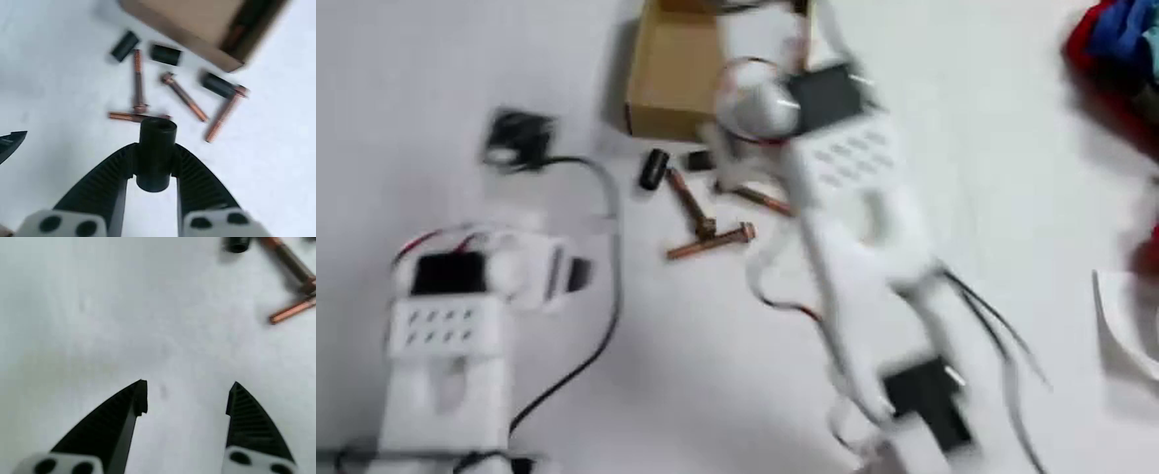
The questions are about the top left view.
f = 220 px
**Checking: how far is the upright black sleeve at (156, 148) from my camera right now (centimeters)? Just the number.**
12

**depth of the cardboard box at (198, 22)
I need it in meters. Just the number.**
0.25

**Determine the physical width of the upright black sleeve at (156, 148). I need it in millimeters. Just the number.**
22

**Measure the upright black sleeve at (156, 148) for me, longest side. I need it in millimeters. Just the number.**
43

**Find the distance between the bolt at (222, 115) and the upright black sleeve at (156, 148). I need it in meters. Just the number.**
0.15

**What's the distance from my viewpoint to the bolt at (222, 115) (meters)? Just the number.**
0.25

